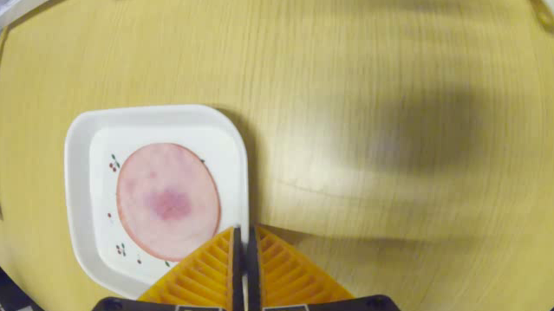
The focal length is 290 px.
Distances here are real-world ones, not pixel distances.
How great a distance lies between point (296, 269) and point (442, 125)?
105mm

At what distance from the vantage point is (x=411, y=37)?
4.96 inches

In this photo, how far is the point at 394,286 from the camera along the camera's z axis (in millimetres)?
134

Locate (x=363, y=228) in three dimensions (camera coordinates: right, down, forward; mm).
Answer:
(46, 44, 139)

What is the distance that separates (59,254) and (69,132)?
0.180 metres

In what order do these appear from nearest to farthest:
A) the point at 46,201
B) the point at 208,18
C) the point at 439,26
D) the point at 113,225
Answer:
the point at 439,26 < the point at 208,18 < the point at 113,225 < the point at 46,201

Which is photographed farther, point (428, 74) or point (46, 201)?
point (46, 201)

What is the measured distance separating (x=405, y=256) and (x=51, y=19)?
0.431 m

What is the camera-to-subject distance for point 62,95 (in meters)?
0.205

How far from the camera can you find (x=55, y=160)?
0.690ft

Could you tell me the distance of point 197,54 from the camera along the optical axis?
0.161 meters

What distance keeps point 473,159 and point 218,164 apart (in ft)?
0.467

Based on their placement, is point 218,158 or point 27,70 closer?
point 218,158

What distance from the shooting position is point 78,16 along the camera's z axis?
0.652 ft

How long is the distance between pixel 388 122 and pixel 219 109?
0.095 m

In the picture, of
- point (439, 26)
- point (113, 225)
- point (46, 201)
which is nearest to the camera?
point (439, 26)

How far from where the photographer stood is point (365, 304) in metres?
0.073

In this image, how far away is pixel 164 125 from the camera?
0.161 meters

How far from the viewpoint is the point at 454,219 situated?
0.125m

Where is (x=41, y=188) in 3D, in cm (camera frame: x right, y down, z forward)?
(-25.3, 5.2, 22.3)

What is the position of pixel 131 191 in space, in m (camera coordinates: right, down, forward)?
(-0.095, 0.030, 0.165)

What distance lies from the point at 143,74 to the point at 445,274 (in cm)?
24.7

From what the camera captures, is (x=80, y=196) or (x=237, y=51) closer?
(x=237, y=51)
